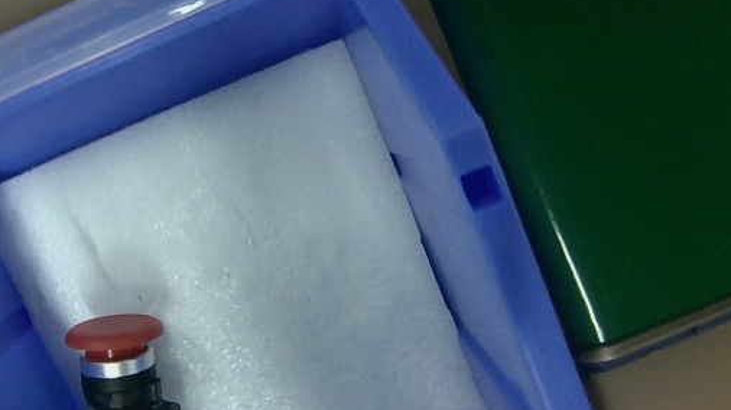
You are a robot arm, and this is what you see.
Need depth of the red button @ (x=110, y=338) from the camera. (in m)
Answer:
0.251 m.
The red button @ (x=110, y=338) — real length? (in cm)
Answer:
3.5 cm.
